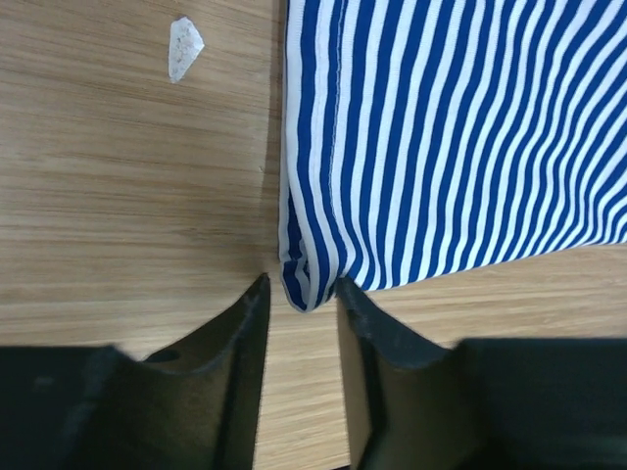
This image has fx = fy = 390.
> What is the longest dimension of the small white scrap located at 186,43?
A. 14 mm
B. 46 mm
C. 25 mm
A.
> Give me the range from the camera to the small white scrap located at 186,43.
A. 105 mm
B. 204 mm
A.
